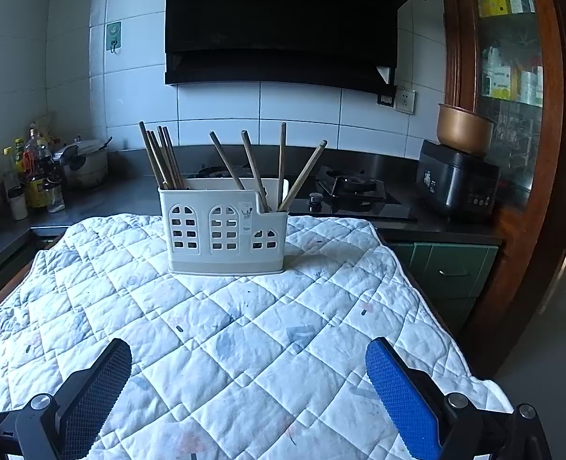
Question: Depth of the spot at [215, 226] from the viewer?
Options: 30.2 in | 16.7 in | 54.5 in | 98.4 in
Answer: 16.7 in

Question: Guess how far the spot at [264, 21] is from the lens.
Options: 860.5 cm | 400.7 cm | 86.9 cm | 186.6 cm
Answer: 86.9 cm

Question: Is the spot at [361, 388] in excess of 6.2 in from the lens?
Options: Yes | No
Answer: Yes

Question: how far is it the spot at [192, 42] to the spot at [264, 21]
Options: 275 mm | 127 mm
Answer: 275 mm

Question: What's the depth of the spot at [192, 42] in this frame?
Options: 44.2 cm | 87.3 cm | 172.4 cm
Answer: 87.3 cm

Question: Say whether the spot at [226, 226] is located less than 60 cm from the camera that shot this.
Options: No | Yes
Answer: Yes

